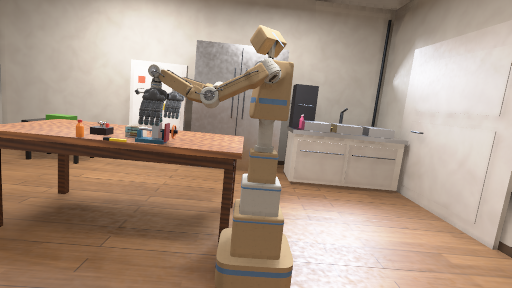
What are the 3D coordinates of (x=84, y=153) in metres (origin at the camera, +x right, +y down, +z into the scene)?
(-1.290, 0.071, 2.084)

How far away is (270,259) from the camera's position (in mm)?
1788

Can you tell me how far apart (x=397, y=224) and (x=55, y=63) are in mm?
6170

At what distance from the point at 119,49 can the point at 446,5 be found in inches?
209.57

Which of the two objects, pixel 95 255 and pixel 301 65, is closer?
pixel 95 255

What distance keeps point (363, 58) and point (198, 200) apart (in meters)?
4.117

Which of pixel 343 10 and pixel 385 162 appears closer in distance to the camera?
pixel 385 162

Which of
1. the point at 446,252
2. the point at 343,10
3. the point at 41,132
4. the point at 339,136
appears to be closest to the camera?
the point at 41,132

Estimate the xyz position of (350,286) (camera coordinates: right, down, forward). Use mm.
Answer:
(655, 988, 1920)

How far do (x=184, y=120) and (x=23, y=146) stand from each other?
3.014 meters

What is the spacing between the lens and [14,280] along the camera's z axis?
165.1cm

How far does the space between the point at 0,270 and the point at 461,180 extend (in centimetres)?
422.0

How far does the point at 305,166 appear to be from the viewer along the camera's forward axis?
13.831 feet

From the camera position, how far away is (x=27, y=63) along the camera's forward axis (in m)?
5.127

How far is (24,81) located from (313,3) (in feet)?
18.278

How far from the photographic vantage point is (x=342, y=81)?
5347 mm

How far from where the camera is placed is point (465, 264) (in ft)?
7.814

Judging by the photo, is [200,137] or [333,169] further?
[333,169]

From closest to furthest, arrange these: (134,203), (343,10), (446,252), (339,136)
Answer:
(446,252) < (134,203) < (339,136) < (343,10)

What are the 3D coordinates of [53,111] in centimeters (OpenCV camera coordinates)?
(-385.3, -61.8, 527.1)

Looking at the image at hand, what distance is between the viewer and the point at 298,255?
2.252 m

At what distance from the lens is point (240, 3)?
507.8cm

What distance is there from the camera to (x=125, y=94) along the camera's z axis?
5263 mm
